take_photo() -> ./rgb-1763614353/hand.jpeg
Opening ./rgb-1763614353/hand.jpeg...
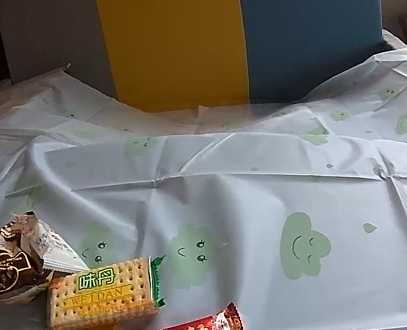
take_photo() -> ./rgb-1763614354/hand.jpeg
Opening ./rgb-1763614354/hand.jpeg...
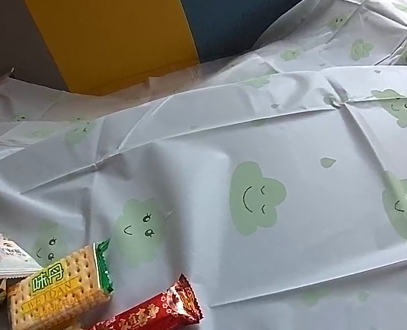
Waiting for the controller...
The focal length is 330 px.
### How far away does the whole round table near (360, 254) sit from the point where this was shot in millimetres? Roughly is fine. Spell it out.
one hundred ninety-six millimetres

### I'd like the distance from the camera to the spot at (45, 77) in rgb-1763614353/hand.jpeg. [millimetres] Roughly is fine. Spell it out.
eight hundred nine millimetres

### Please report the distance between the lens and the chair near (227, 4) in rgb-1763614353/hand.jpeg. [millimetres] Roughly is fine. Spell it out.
seven hundred sixty-three millimetres

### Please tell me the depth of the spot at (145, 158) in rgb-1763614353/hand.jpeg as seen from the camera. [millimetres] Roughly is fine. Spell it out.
three hundred seventy-nine millimetres

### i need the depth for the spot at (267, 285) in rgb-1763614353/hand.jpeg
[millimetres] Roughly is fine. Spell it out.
two hundred thirty-five millimetres

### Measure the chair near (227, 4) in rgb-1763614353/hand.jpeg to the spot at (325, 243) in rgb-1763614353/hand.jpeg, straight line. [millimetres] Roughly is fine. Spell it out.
six hundred ninety-two millimetres

